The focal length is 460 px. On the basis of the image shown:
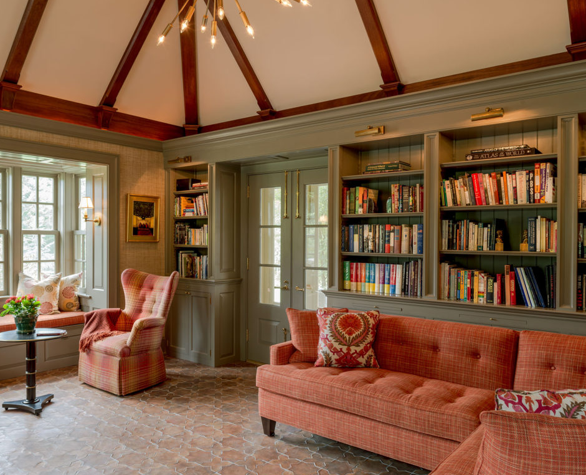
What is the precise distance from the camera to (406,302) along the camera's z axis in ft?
12.3

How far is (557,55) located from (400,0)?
48.3 inches

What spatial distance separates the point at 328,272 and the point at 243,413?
1.41m

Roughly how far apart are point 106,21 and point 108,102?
0.91 meters

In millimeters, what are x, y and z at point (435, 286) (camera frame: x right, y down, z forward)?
(1117, 383, 3598)

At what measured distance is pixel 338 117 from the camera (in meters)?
4.11

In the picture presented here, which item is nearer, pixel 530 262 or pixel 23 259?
pixel 530 262

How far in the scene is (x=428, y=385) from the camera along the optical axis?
284cm

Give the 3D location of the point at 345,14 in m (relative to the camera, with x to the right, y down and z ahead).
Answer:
(0.43, -1.85, 3.82)

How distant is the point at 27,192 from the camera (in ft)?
18.0

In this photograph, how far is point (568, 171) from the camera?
3054 millimetres

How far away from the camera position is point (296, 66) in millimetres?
4417

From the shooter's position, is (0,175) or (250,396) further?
(0,175)

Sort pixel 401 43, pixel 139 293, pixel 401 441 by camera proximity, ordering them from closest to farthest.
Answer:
1. pixel 401 441
2. pixel 401 43
3. pixel 139 293

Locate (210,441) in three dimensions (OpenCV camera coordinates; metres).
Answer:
(-0.57, 1.40, 3.17)

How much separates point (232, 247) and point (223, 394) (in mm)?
1720

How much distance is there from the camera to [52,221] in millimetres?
5744

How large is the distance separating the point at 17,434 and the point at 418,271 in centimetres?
320

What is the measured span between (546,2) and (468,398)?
2.67 m

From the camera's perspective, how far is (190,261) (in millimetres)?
5422

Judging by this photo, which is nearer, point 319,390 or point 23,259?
point 319,390

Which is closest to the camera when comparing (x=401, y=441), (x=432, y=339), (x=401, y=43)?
(x=401, y=441)

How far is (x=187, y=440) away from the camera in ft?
10.4
